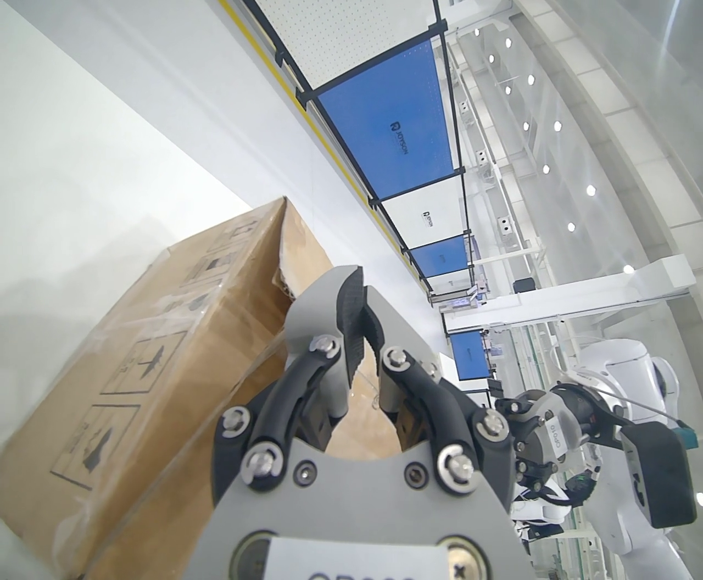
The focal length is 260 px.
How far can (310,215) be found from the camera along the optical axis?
1907 millimetres

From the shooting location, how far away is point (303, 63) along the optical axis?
6.041 ft

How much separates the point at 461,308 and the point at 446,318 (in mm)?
379

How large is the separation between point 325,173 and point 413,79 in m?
0.985

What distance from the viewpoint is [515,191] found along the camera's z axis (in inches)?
238.36

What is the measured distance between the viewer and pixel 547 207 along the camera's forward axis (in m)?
5.838

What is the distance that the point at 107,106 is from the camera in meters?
0.240

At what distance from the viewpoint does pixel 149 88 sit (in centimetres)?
93.6

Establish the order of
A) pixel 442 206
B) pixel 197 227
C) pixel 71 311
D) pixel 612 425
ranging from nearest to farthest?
1. pixel 71 311
2. pixel 612 425
3. pixel 197 227
4. pixel 442 206

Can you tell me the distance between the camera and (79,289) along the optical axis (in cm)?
20.1

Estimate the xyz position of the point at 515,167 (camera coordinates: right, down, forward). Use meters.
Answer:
(3.698, -2.886, 6.056)

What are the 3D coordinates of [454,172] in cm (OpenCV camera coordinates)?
(105.0, -129.8, 286.5)

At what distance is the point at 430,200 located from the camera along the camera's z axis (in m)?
3.273

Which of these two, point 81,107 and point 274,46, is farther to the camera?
point 274,46

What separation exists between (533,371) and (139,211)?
7.160 metres

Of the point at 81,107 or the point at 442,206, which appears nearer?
the point at 81,107

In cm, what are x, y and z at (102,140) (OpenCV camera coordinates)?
(-24.7, -14.3, 23.4)

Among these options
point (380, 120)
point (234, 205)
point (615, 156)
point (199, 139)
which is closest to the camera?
point (234, 205)

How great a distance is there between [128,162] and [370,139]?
259.2 cm

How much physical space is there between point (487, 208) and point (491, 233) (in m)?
0.544

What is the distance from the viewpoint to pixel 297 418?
2.91 inches

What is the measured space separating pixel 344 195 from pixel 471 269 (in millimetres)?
3427

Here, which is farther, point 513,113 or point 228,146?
point 513,113
